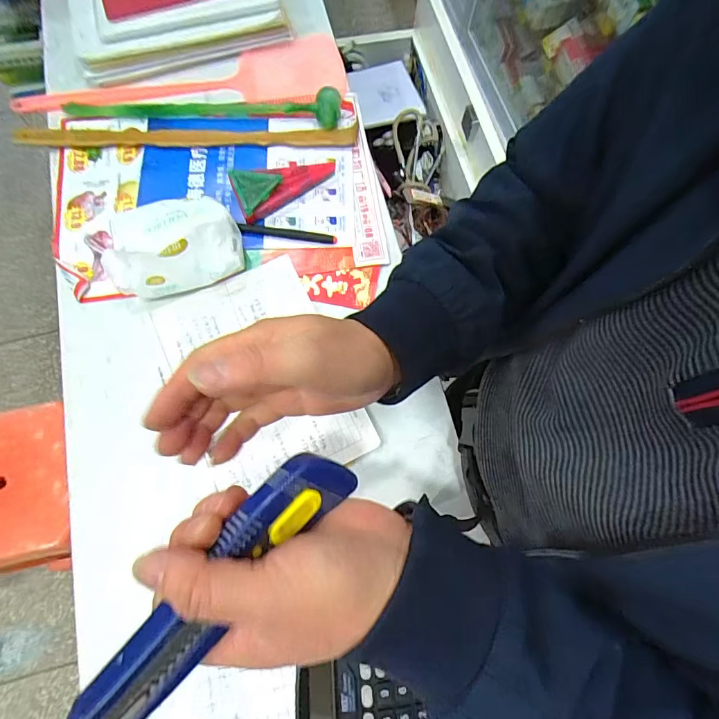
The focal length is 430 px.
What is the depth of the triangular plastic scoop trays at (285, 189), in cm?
54.7
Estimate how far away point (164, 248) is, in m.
0.47
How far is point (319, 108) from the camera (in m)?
0.56
